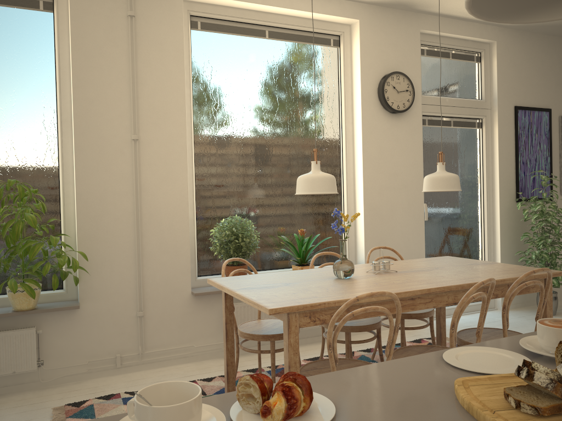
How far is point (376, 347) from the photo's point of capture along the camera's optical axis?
352 cm

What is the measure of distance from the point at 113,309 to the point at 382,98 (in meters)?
2.80

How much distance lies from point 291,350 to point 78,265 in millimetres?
1783

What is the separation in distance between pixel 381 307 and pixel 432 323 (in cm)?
155

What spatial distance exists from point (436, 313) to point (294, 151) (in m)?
1.74

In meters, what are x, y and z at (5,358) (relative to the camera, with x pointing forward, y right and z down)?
(3.04, -1.72, 0.95)

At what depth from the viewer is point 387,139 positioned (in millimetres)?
4376

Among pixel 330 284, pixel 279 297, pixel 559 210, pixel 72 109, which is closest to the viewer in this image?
pixel 279 297

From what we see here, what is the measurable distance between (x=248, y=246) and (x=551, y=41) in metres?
4.15

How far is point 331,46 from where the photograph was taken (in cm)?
433

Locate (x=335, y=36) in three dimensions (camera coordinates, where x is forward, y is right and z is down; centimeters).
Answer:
(435, 48, -152)

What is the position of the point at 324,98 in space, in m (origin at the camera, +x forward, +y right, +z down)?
(4.30, 0.39, -0.96)

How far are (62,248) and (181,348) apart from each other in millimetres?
1117

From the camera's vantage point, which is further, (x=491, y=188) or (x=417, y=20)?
(x=491, y=188)

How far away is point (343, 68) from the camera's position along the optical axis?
14.3 ft

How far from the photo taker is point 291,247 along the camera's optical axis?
391cm

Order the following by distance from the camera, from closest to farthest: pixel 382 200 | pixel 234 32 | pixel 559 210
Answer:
pixel 234 32
pixel 382 200
pixel 559 210

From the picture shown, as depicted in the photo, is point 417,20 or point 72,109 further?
point 417,20

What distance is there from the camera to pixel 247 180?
4005 millimetres

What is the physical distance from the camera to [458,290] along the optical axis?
242cm

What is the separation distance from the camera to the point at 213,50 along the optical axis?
388 centimetres

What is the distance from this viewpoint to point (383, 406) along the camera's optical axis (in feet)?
2.57

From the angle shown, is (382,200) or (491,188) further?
(491,188)
